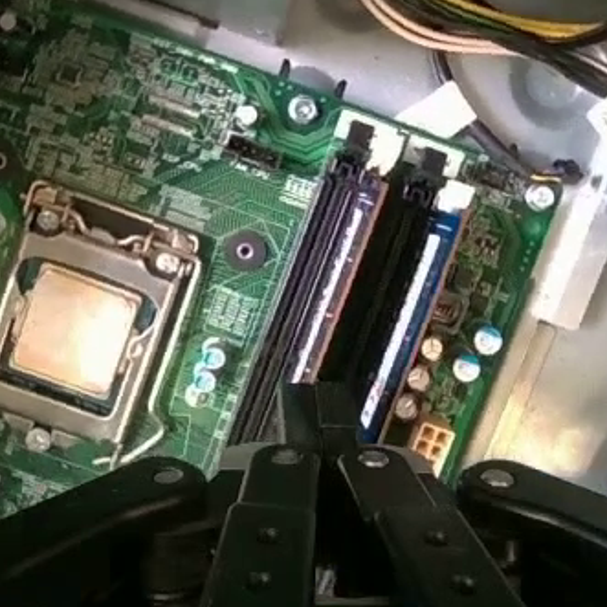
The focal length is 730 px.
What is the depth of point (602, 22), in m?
0.198
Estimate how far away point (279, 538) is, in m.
0.092
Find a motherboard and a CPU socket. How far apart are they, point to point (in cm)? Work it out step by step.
Motherboard: pixel (19, 242), depth ≈ 20.5 cm
CPU socket: pixel (103, 279), depth ≈ 20.5 cm
Offset across the image ≈ 2.6 cm
Depth offset = 20.5 − 20.5 = 0.0 cm
Total distance = √(offset across the image² + depth offset²) = √(2.6² + 0.0²) = 2.6 cm
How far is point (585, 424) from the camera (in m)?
0.232
